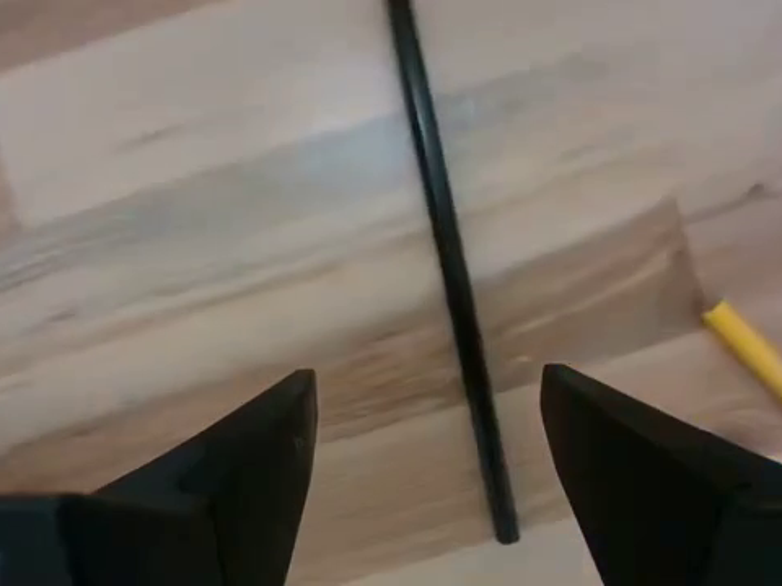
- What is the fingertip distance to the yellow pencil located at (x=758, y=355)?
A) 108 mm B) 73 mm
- A) 108 mm
